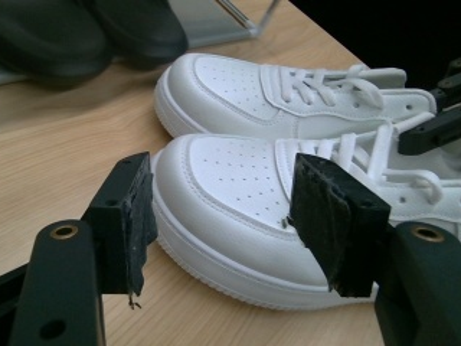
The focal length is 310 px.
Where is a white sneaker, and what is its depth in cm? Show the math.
Position in the image: (222, 95)
Edge pixels: (154, 94), (432, 99)
Size in the image = √((432 - 154)² + (99 - 94)²) = 278 px
Actual size ≈ 20.7 cm
Depth = focal length × actual size / size in the image = 310 × 20.7 / 278 = 23.1 cm
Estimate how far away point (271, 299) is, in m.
0.18
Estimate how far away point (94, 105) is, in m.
0.26
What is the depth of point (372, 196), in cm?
7.7
